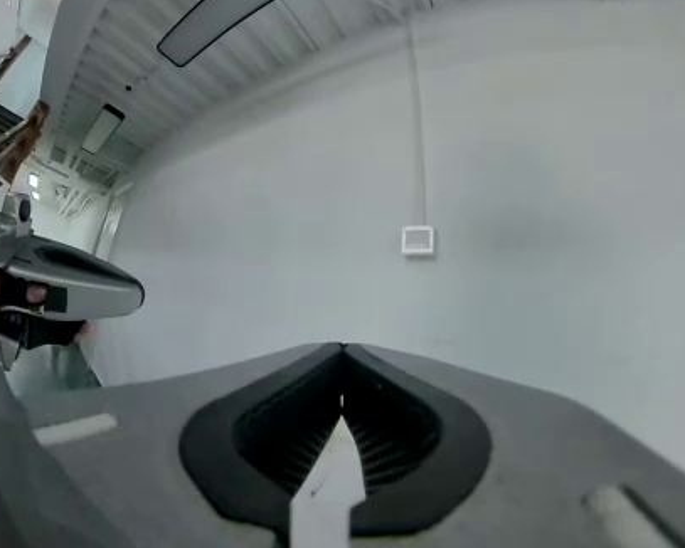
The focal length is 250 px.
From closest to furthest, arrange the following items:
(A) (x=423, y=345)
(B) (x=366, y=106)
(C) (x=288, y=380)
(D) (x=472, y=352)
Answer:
(C) (x=288, y=380), (D) (x=472, y=352), (A) (x=423, y=345), (B) (x=366, y=106)

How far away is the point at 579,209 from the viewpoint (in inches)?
18.95

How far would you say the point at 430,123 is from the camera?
71.7cm

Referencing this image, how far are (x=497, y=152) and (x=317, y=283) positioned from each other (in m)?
0.69

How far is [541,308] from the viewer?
514 mm

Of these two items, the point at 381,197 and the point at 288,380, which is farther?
the point at 381,197

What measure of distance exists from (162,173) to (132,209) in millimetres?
634

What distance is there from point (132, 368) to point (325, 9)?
2.52 metres

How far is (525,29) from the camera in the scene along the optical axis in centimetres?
55.1

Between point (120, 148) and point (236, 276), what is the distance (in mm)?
2971

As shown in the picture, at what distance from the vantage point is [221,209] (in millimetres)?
1195

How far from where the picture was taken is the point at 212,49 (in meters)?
1.11

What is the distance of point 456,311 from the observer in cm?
61.3

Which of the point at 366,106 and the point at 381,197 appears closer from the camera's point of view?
the point at 381,197

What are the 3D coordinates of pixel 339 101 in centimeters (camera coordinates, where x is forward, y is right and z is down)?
(94.1, -1.7, -75.2)

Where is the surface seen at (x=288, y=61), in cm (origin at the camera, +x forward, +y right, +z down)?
(122.3, -35.5, -132.8)

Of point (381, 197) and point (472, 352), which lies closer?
point (472, 352)

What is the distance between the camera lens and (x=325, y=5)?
84.0 centimetres

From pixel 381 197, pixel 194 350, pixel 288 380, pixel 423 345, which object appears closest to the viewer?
pixel 288 380

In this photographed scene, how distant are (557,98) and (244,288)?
130.5 cm

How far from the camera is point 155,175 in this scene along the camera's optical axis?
189.8cm

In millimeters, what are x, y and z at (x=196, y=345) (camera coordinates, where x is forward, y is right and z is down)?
(1101, -674, 354)

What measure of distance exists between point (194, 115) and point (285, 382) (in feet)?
8.47
